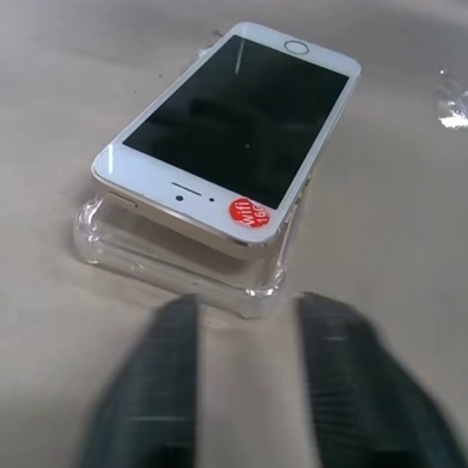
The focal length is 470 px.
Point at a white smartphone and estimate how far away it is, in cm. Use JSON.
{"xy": [214, 162], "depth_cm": 12.8}
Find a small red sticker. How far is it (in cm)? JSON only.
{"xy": [245, 212], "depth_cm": 11.8}
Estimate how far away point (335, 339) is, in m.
0.08
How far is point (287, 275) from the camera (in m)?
0.13
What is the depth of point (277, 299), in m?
0.12
